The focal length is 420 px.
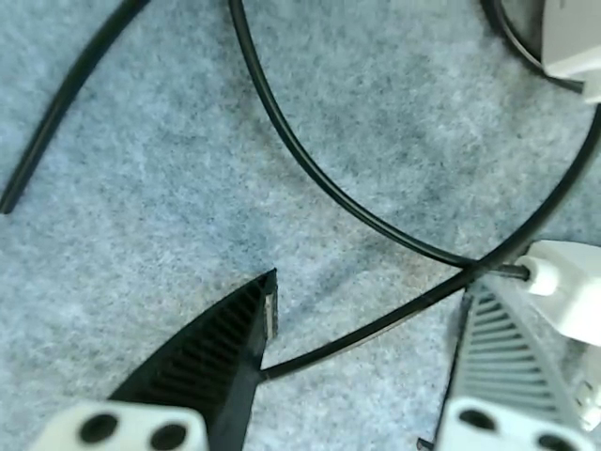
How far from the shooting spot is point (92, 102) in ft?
0.354

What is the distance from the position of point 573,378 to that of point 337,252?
10.1 cm

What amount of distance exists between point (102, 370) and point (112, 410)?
0.061 meters

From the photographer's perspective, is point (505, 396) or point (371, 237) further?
point (371, 237)

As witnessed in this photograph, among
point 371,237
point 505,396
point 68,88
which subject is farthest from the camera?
point 371,237

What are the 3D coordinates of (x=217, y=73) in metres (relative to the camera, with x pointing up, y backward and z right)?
(0.039, -0.109, -0.021)

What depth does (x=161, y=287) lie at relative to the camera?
123mm

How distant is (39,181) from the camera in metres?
0.111

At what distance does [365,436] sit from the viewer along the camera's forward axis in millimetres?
147

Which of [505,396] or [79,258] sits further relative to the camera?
[79,258]

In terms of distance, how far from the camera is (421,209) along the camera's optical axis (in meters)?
0.126

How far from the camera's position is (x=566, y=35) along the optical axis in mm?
105

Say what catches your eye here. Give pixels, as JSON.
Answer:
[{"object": "cord", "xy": [366, 329]}]

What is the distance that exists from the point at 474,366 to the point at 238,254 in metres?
0.069

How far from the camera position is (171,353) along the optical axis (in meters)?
0.090

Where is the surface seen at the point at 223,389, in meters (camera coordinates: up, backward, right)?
(-0.033, -0.085, -0.015)

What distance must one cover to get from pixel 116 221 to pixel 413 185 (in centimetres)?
8.4

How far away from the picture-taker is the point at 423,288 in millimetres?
134
